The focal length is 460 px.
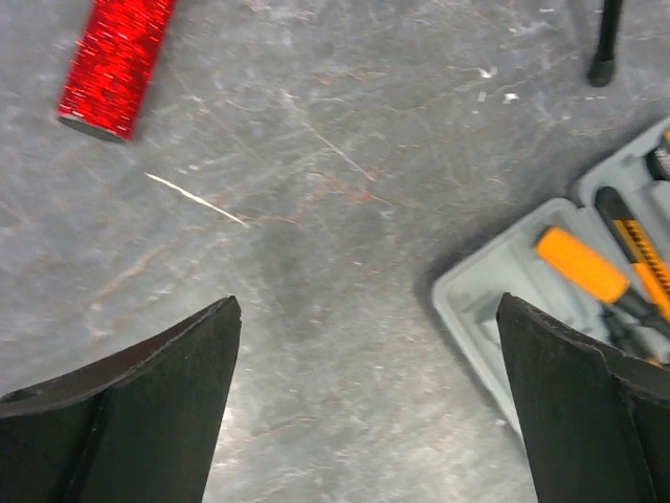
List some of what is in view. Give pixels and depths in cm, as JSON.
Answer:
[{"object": "red glittery cylinder", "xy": [115, 58], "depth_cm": 26.8}]

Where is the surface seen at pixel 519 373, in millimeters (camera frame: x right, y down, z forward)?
(52, 35, 124)

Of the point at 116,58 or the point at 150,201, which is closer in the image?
the point at 116,58

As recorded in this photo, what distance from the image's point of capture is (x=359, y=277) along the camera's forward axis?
0.994 feet

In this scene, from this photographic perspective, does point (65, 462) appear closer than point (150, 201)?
Yes

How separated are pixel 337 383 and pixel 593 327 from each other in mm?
182

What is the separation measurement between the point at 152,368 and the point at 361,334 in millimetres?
217

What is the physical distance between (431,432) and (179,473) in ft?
0.761

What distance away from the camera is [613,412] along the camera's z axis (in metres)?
0.075

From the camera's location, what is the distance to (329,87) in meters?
0.310

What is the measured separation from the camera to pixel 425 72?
0.317m

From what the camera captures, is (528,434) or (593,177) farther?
(593,177)

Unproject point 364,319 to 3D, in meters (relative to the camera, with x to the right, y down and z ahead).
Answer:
(0.020, 0.045, 0.302)

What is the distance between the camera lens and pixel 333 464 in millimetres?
293

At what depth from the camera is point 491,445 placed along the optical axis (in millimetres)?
303

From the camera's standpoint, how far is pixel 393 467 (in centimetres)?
29.6

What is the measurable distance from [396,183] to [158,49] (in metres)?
0.169

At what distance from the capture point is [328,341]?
29.8 cm
